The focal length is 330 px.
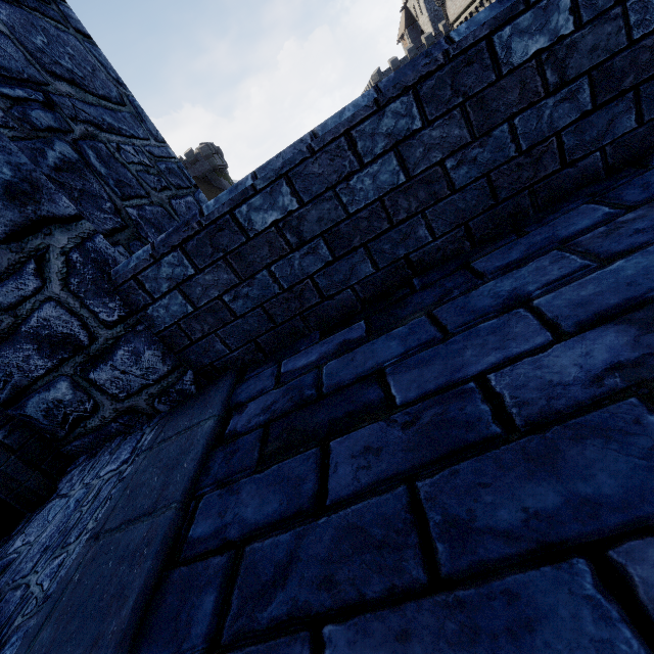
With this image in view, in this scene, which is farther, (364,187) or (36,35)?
(36,35)

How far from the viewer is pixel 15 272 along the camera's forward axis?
75.5 inches

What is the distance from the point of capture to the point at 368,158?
5.74 feet

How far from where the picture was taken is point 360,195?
1.83m

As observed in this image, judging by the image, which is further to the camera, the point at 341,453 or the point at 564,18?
the point at 564,18

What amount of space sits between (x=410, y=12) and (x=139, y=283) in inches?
3313

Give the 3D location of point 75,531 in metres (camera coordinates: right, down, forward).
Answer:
(-1.32, 1.07, 1.71)

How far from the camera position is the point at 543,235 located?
1.66 meters

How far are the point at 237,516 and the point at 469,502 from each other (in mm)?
847

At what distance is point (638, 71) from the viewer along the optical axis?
5.17 ft

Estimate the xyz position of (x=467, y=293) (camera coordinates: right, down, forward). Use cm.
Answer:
(69, -16, 160)

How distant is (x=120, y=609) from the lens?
3.64 feet

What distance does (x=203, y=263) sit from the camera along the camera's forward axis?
6.59ft

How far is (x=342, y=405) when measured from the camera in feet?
4.80

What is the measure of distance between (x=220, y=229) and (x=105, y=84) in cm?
335

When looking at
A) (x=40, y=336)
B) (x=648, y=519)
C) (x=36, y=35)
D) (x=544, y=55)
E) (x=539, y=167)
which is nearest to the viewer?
(x=648, y=519)

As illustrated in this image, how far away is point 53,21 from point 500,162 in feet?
15.1

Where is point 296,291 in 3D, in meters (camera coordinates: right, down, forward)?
(-0.19, -0.23, 2.09)

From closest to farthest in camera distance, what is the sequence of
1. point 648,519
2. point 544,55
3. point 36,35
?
point 648,519 → point 544,55 → point 36,35

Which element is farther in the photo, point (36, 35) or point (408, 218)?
point (36, 35)

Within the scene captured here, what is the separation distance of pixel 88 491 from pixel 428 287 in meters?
2.43

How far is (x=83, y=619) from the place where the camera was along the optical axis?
1162 mm

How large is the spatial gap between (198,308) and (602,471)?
6.82 ft
